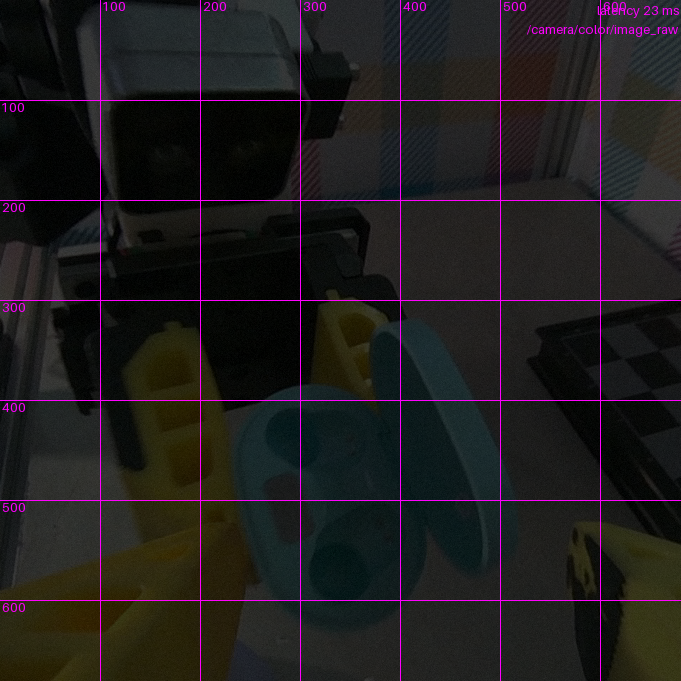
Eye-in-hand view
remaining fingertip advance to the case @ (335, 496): 1.3 inches.
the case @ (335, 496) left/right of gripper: Left.
